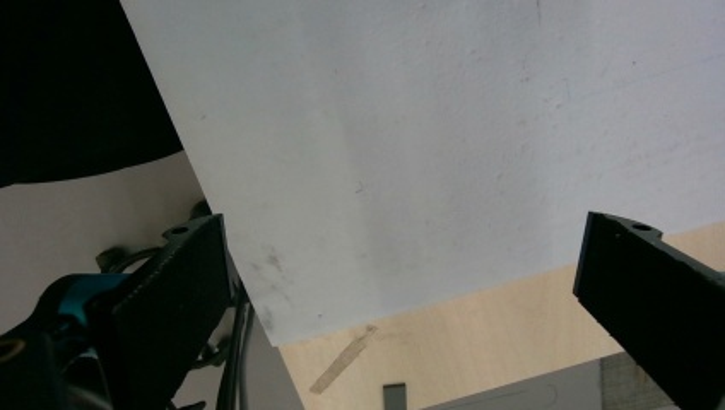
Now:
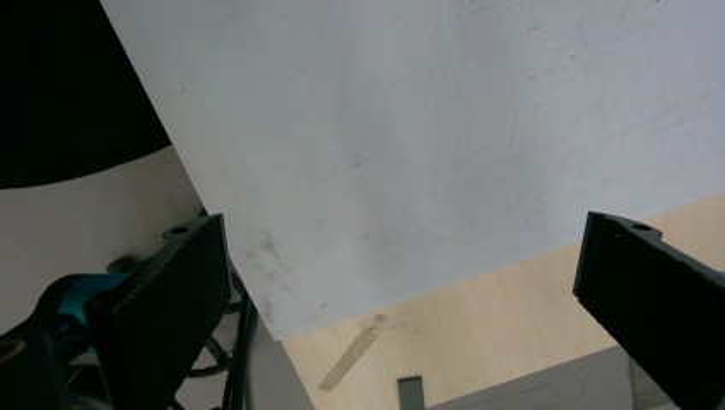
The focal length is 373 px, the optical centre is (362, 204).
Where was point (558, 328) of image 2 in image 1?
[532, 345]
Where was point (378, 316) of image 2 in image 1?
[369, 327]
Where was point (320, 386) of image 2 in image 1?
[311, 389]
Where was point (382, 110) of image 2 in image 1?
[385, 143]
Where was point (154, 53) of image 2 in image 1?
[180, 81]
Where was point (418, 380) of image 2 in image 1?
[402, 387]
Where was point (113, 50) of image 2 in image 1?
[134, 66]
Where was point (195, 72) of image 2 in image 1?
[216, 100]
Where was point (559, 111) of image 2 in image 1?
[544, 154]
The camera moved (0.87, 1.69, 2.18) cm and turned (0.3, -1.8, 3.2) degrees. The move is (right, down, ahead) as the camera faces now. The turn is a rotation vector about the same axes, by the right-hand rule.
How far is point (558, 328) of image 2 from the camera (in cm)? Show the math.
In image 1: (532, 345)
Lens distortion: small
With the camera's turn undone = (532, 345) rotated by (-0.3, 1.8, -3.2) degrees = (555, 339)
Shift in y = 339 − 328 = 11 px
Pixels from centre = 339 − 204 = 135 px
Depth = (focal length × move down − pixels from centre × move ahead) ÷ shift = (373 × 1.69 − 135 × 2.18) ÷ 11 = (630.37 − 294.3) ÷ 11 = 336.07 ÷ 11 = 30.6 cm
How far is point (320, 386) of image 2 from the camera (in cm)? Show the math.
In image 1: (311, 389)
Lens distortion: small
With the camera's turn undone = (311, 389) rotated by (-0.3, 1.8, -3.2) degrees = (333, 393)
Shift in x = 333 − 320 = 13 px
Pixels from centre = 333 − 362 = -29 px
Depth = (focal length × move right − pixels from centre × move ahead) ÷ shift = (373 × 0.87 − (-29) × 2.18) ÷ 13 = (324.51 − (-63.22)) ÷ 13 = 387.73 ÷ 13 = 29.8 cm
